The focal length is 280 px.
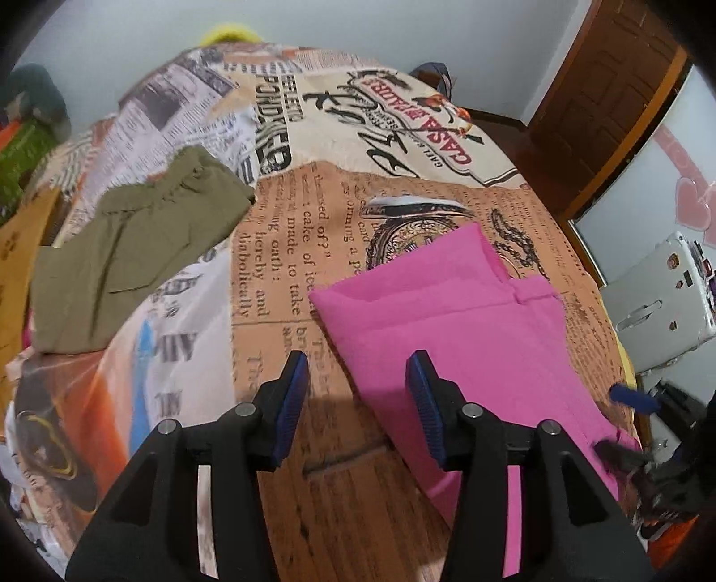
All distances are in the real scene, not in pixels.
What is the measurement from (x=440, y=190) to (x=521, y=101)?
2.191 meters

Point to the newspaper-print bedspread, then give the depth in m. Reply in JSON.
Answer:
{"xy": [286, 250], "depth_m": 0.178}

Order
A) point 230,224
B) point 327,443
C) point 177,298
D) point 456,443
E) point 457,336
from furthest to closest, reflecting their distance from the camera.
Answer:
point 230,224
point 177,298
point 457,336
point 327,443
point 456,443

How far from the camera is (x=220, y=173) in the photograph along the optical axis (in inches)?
9.90

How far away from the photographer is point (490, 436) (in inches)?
2.45

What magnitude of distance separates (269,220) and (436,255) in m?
0.121

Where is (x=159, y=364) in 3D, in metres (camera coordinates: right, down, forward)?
(-0.118, 0.045, 0.127)

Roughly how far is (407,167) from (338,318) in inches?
8.56

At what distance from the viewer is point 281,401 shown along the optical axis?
0.083 meters

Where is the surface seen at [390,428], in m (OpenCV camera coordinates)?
(0.016, 0.070, 0.125)

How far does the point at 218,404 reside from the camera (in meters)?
0.124

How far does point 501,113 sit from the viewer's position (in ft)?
5.266

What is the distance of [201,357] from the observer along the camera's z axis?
13.6 centimetres

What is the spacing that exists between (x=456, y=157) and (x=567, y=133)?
1909 millimetres

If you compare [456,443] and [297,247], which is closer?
[456,443]

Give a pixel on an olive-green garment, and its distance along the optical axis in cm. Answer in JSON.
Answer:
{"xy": [134, 250], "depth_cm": 22.3}

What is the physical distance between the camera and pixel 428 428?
8.1 centimetres

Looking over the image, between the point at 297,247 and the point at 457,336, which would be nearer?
the point at 457,336

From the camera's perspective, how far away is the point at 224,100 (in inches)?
12.33
